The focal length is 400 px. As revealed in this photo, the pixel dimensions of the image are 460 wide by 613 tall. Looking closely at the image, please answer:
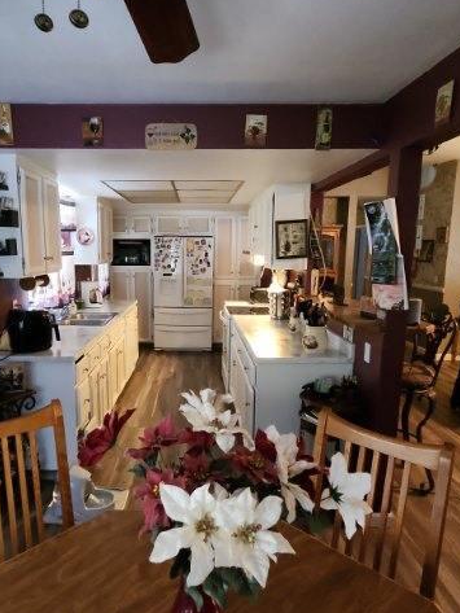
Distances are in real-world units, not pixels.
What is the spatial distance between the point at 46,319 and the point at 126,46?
6.05 ft

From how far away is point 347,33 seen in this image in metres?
1.60

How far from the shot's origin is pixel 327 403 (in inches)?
99.5

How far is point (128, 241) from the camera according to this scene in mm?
5631

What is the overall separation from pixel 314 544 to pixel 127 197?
4.40 metres

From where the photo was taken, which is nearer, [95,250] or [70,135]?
[70,135]

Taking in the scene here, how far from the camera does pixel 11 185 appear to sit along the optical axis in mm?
2395

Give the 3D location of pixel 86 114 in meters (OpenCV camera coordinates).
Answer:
(-0.83, -1.09, 2.23)

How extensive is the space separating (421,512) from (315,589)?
5.96ft

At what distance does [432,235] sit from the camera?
552 centimetres

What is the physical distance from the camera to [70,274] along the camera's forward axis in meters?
4.51

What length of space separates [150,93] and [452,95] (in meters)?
1.39

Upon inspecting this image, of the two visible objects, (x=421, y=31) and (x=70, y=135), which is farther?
(x=70, y=135)

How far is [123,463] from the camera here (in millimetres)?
2874

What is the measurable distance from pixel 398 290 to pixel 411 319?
36cm

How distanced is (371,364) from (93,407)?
2020 millimetres

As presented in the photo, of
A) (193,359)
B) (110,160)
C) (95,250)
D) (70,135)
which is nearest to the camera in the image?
(70,135)

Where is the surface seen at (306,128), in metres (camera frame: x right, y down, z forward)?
(0.41, -1.00, 2.38)

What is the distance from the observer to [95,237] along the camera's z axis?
14.9 ft

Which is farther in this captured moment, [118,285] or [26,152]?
[118,285]

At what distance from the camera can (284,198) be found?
3.58m

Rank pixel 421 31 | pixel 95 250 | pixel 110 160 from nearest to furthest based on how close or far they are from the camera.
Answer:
1. pixel 421 31
2. pixel 110 160
3. pixel 95 250

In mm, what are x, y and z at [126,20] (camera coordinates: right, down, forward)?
(-378, -1010, 1409)
